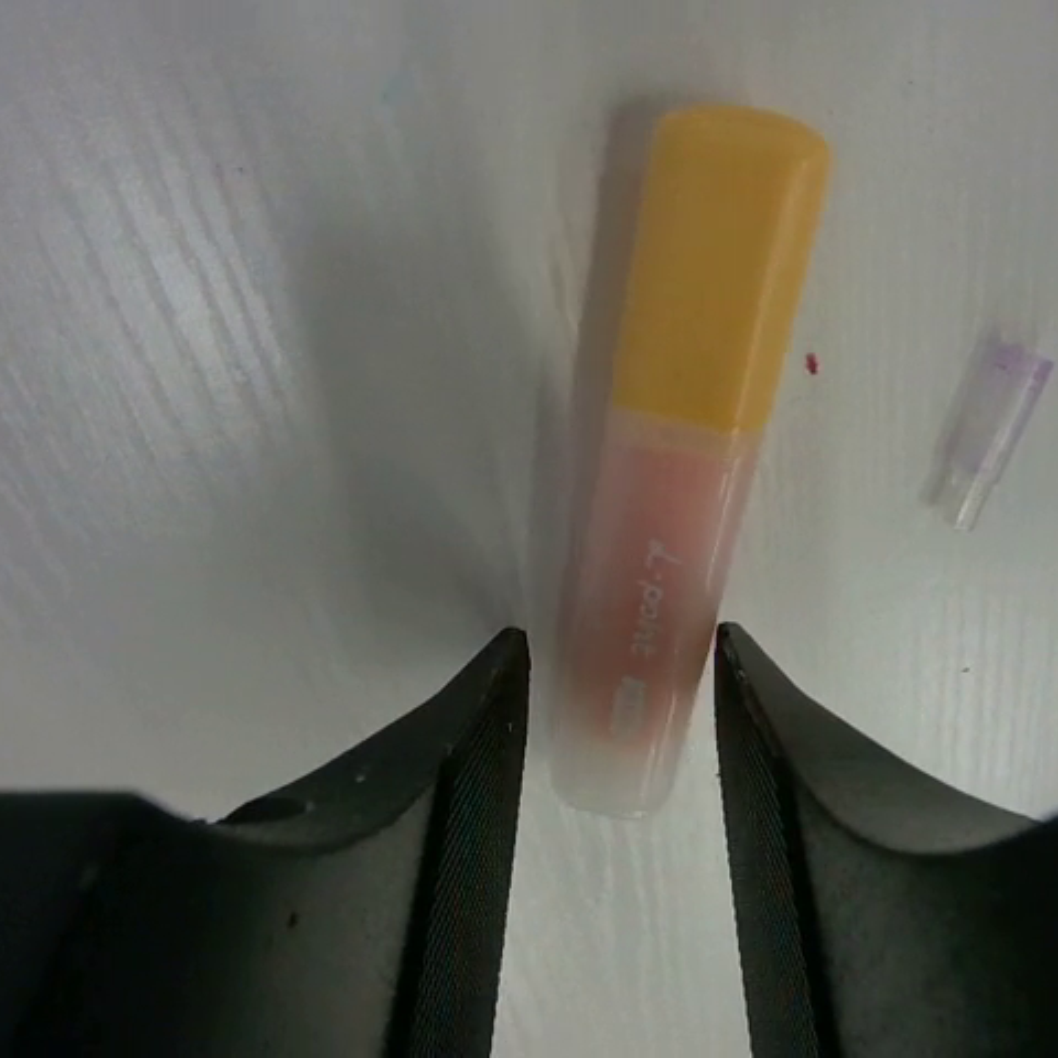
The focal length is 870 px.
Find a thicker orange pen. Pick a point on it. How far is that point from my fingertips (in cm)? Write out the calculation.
Where the fingertips would meet: at (615, 640), depth ~ 14.9 cm
Thicker orange pen: at (732, 192), depth ~ 11.4 cm
Ahead = object depth - fingertip depth = 11.4 - 14.9 = -3.5 cm
Right of the fingertips ~ 1.6 cm
Down from the fingertips ~ -6.4 cm
Straight-line distance = sqrt(ahead**2 + right**2 + down**2) = sqrt((-3.5)**2 + 1.6**2 + (-6.4)**2) = 7.5 cm
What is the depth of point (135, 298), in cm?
11.4
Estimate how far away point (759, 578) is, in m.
0.159
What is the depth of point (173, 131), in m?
0.107
